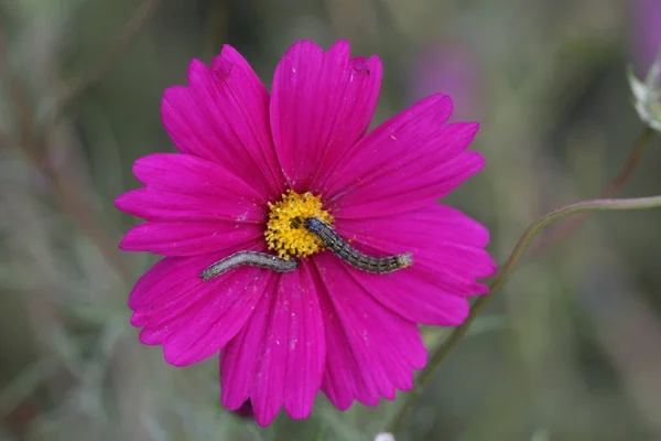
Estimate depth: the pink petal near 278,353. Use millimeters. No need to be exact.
218 mm.

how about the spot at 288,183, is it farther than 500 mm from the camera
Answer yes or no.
No.

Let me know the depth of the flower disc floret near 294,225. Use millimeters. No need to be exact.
234 mm.

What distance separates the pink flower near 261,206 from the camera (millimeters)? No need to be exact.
232 mm.

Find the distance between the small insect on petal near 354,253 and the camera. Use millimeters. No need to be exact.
227 mm.

